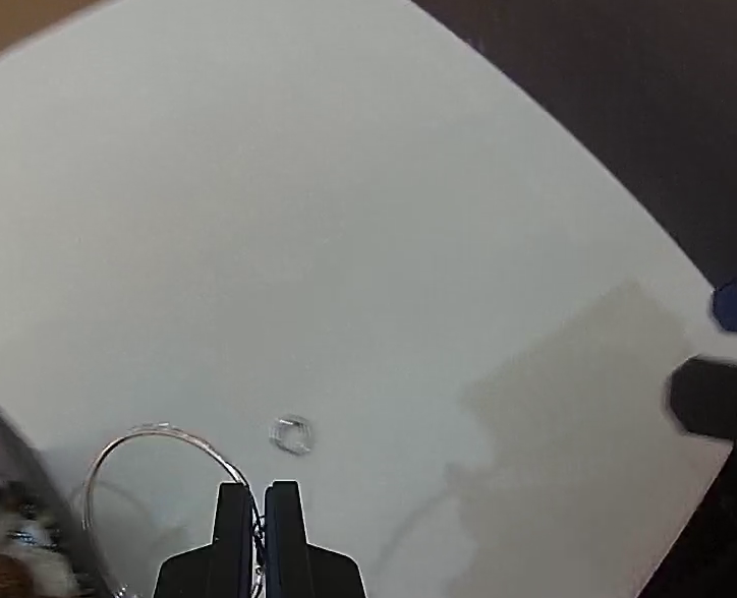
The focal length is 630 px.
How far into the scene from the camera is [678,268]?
0.936 feet

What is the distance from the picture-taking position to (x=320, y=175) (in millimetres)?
258

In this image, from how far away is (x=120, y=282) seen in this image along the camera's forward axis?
8.56 inches

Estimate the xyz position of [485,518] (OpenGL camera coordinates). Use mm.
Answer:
(44, -77, -213)

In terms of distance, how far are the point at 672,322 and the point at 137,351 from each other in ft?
0.76

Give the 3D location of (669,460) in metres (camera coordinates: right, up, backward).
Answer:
(0.131, -0.065, -0.240)

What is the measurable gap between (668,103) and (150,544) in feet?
2.11

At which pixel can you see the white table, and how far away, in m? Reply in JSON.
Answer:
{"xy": [199, 202], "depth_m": 0.239}

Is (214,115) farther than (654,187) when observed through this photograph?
No

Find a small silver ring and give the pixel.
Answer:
(292, 433)

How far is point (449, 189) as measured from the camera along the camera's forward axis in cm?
27.1

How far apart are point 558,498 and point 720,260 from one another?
554mm

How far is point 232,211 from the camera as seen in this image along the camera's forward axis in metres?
0.24

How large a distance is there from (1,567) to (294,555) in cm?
11.1

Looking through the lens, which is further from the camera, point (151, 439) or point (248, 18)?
point (248, 18)

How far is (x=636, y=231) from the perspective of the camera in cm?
28.8

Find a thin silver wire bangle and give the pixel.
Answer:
(137,457)

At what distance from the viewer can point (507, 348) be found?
244mm

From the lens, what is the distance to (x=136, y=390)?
0.20 m

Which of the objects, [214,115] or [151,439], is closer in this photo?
[151,439]
